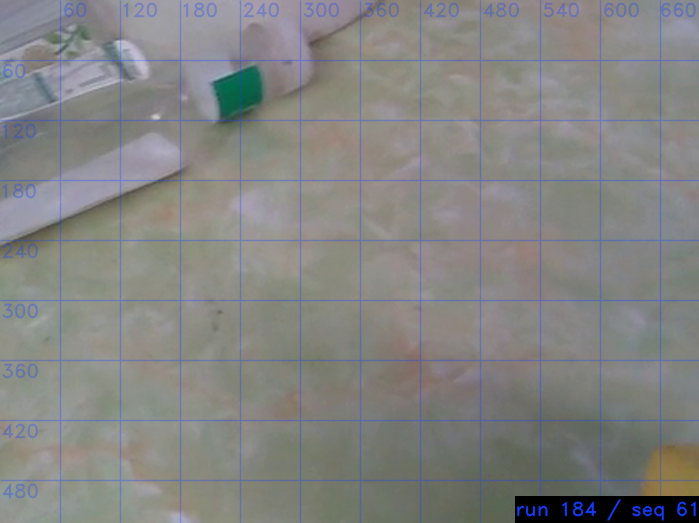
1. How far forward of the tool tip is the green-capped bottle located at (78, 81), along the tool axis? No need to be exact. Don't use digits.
twenty-three centimetres
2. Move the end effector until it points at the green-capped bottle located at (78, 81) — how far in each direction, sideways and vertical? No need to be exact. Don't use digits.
left ten centimetres and up one centimetre
